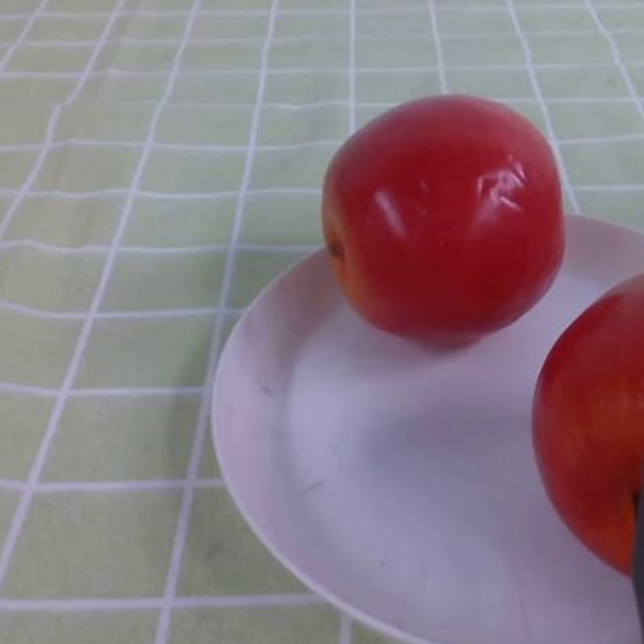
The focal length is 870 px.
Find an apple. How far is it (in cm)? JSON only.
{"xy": [445, 217], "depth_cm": 24.5}
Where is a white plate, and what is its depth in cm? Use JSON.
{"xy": [375, 453], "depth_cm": 27.1}
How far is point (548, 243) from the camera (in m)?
0.261
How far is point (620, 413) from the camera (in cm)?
19.1
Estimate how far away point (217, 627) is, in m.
0.232
